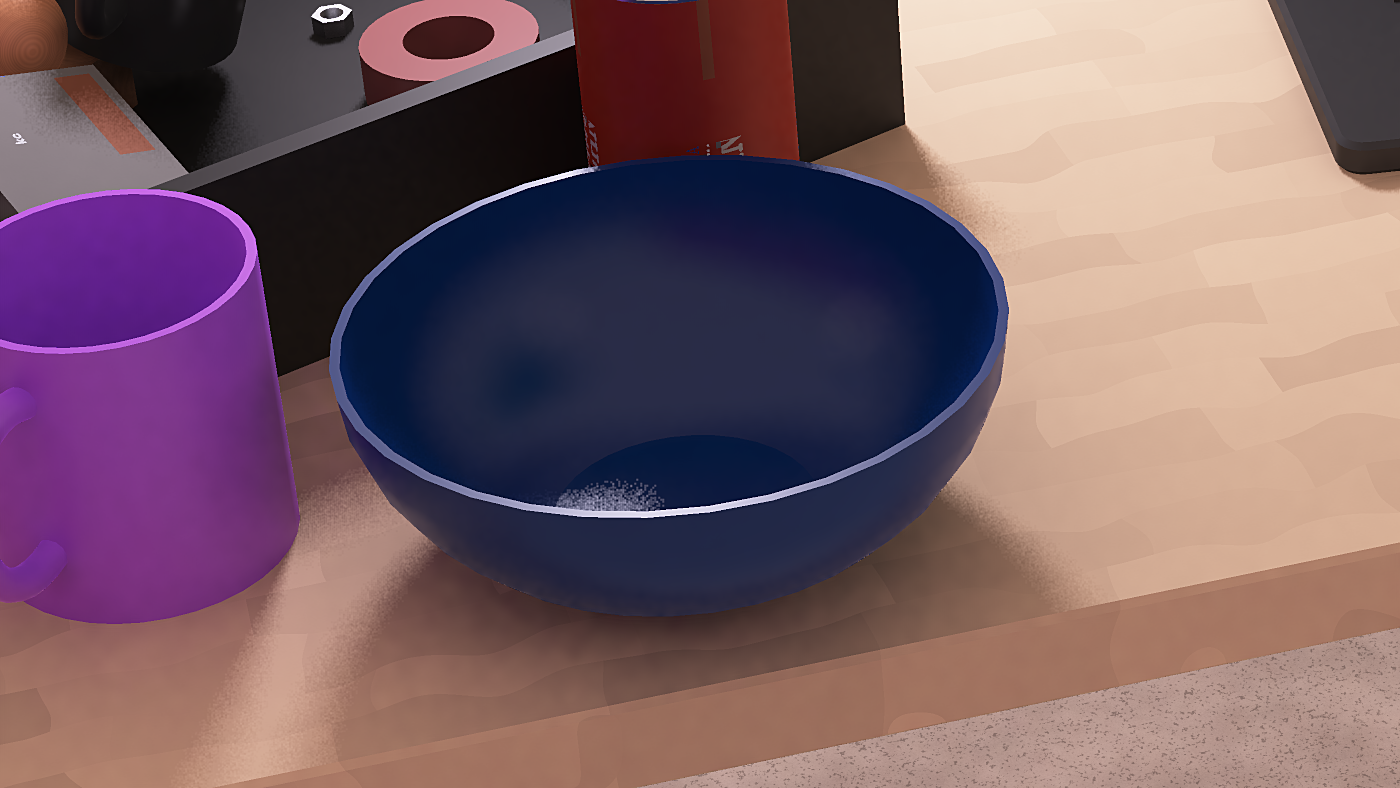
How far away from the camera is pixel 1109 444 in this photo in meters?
1.23

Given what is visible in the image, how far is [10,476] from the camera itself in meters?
1.18

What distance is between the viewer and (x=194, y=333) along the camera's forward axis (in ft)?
3.79

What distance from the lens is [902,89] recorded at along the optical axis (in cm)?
139.6

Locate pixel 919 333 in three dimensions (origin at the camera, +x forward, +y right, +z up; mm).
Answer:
(1228, 65, 18)

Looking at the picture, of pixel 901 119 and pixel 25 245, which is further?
pixel 901 119

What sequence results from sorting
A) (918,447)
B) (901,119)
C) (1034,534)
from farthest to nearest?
1. (901,119)
2. (1034,534)
3. (918,447)

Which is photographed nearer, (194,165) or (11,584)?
(11,584)

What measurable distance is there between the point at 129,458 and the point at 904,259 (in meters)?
0.24

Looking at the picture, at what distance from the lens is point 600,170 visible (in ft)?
4.12

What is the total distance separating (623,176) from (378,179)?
8.3 centimetres

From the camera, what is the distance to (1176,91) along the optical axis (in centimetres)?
140.7

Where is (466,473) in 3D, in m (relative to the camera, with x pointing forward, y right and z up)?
(1.219, -0.069, -0.023)

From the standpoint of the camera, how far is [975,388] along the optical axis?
1.14m

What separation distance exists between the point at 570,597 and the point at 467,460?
10.2 centimetres

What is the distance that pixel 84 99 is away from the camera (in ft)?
4.47

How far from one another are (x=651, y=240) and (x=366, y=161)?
0.307ft

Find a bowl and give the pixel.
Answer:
(673, 378)
